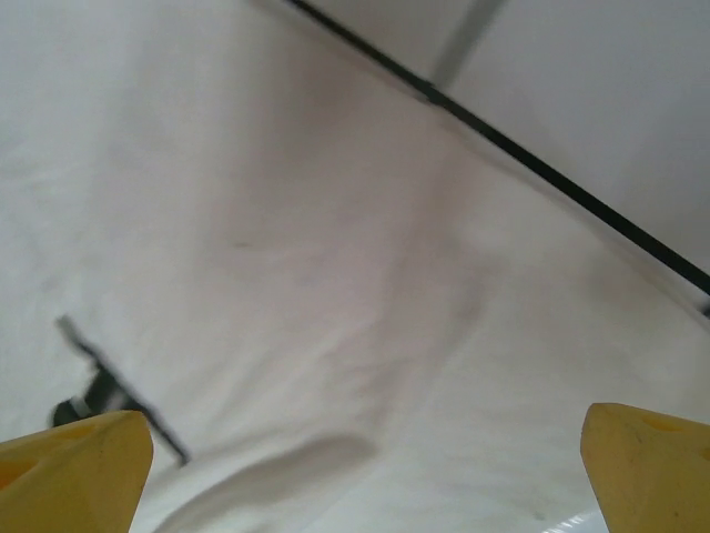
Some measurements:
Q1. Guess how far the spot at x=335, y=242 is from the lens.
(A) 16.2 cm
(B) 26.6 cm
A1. (A) 16.2 cm

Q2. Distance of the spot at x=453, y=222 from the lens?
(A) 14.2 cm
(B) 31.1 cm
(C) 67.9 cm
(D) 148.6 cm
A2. (A) 14.2 cm

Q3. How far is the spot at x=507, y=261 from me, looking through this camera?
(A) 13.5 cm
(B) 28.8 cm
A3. (A) 13.5 cm

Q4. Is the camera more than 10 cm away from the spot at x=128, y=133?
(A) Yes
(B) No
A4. (A) Yes

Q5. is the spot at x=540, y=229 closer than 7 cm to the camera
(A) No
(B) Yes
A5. (A) No

